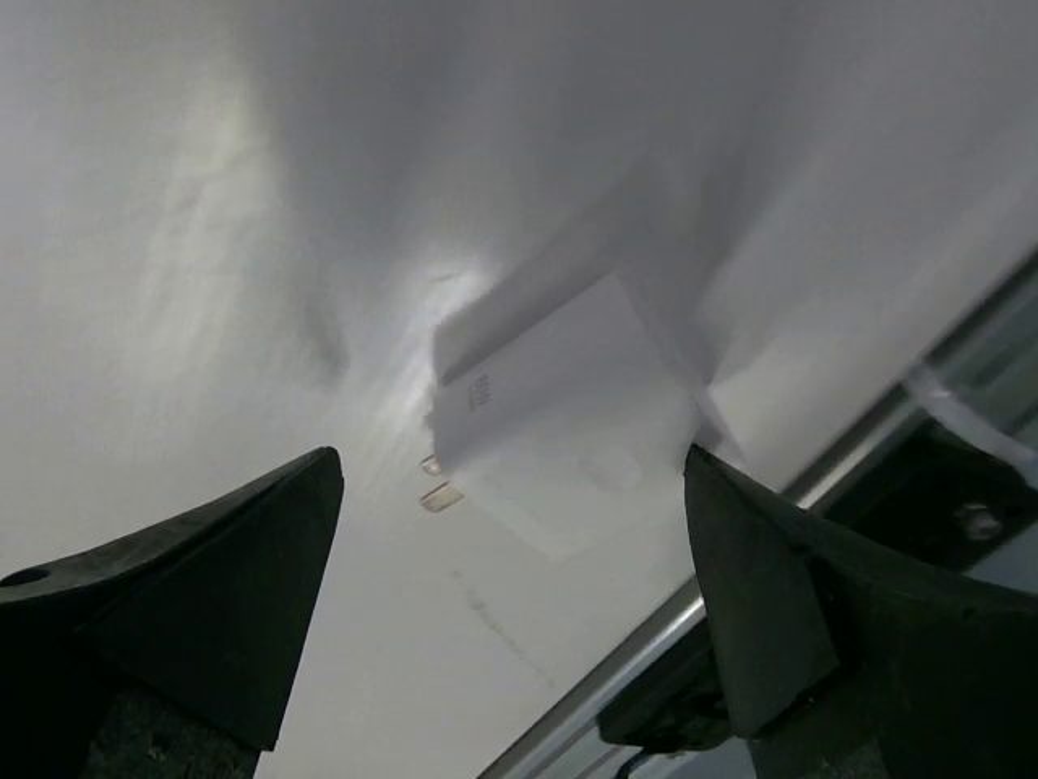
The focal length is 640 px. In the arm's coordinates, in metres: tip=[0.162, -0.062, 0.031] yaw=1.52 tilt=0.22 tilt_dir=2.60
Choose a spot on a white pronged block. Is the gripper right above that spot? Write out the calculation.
White pronged block: pixel (550, 413)
Where the gripper would land: (509, 465)
Error right in the image ≈ 0.009 m
Error up in the image ≈ 0.017 m
Image right, in the arm's axes = (cos(yaw), sin(yaw)) = (cos(1.52), sin(1.52)) = (0.051, 0.999)
Image up, in the arm's axes = (-sin(yaw), cos(yaw)) = (-0.999, 0.051)
Move = error right × image right + error up × image up = 0.009 × (0.051, 0.999) + 0.017 × (-0.999, 0.051) = (-0.017, 0.010) m
New position = tip + move = (0.162, -0.062) + (-0.017, 0.010) = (0.145, -0.052) m
Length of the move = √((-0.017)² + 0.010²) = 0.01972 m
Lined up (within 0.02 m)? 0.01972 < 0.02, so yes
